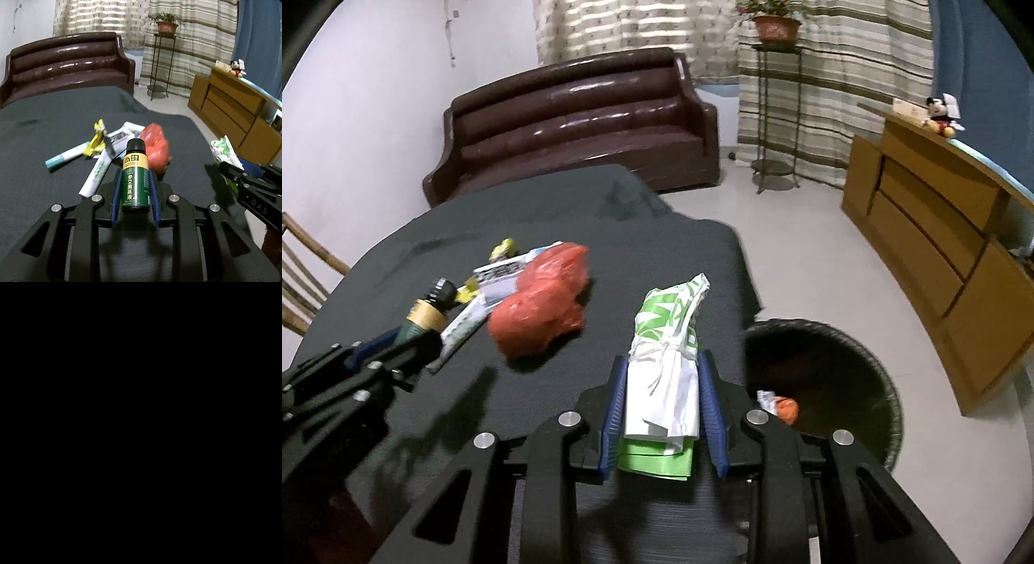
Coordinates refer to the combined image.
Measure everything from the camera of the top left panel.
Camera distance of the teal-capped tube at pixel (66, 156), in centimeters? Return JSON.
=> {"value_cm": 18.6}
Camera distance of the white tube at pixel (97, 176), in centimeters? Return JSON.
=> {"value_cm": 16.8}
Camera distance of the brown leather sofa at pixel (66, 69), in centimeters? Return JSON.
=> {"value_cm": 144.6}
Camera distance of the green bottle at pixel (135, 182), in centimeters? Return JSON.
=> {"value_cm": 10.2}
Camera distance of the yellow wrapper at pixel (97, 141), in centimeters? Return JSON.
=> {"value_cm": 21.3}
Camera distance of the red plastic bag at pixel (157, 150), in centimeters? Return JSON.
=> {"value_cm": 17.7}
